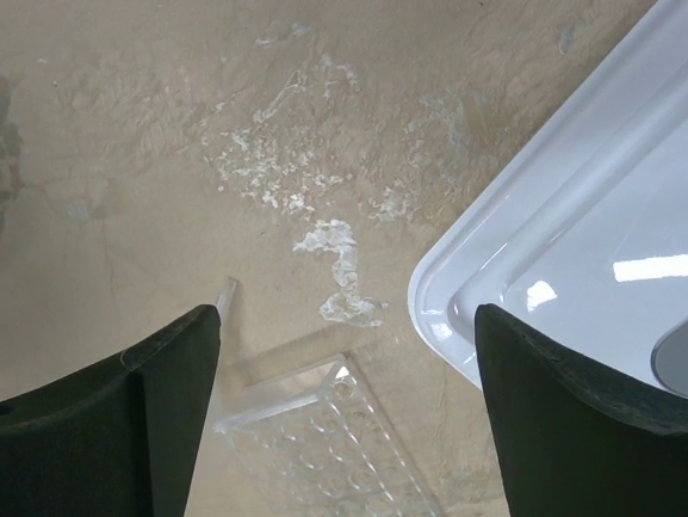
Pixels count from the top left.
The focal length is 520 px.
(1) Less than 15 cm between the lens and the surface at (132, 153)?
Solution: nope
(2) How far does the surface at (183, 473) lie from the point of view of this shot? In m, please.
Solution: 0.119 m
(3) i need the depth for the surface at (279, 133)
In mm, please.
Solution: 245 mm
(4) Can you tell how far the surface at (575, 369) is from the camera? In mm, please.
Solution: 94 mm
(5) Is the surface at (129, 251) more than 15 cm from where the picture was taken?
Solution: yep
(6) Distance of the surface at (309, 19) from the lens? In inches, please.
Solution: 8.8 in
